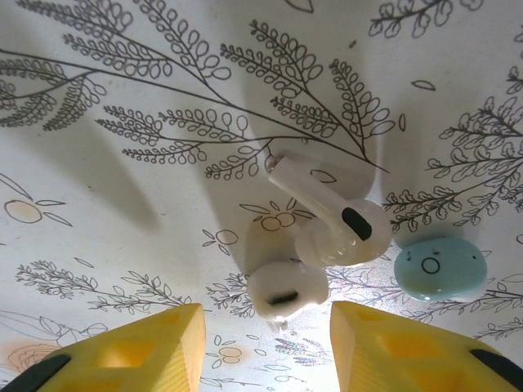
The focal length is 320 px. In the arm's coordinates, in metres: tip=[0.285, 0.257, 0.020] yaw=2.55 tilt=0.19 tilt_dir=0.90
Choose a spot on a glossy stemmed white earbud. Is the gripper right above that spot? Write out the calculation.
Glossy stemmed white earbud: at (349, 233)
Spot straight below the gripper: (267, 317)
Offset right in the picture ≈ 0.016 m
Offset up in the picture ≈ 0.040 m
Picture right, in the arm's axes = (cos(yaw), sin(yaw)) = (cos(2.55), sin(2.55)) = (-0.830, 0.558)
Picture up, in the arm's axes = (-sin(yaw), cos(yaw)) = (-0.558, -0.830)
Move = offset right × picture right + offset up × picture up = 0.016 × (-0.830, 0.558) + 0.040 × (-0.558, -0.830) = (-0.036, -0.024) m
Goal = tip + move = (0.285, 0.257) + (-0.036, -0.024) = (0.249, 0.233) m
Length of the move = √((-0.036)² + (-0.024)²) = 0.043 m
Lined up (within 0.02 m)? 0.043 ≥ 0.02, so no
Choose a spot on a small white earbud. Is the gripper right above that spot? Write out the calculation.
Small white earbud: at (282, 287)
Spot straight below the gripper: (267, 317)
Offset right in the picture ≈ 0.004 m
Offset up in the picture ≈ 0.011 m
Picture right, in the arm's axes = (cos(yaw), sin(yaw)) = (cos(2.55), sin(2.55)) = (-0.830, 0.558)
Picture up, in the arm's axes = (-sin(yaw), cos(yaw)) = (-0.558, -0.830)
Move = offset right × picture right + offset up × picture up = 0.004 × (-0.830, 0.558) + 0.011 × (-0.558, -0.830) = (-0.009, -0.007) m
Goal = tip + move = (0.285, 0.257) + (-0.009, -0.007) = (0.276, 0.250) m
Length of the move = √((-0.009)² + (-0.007)²) = 0.011 m
Lined up (within 0.02 m)? 0.011 < 0.02, so yes
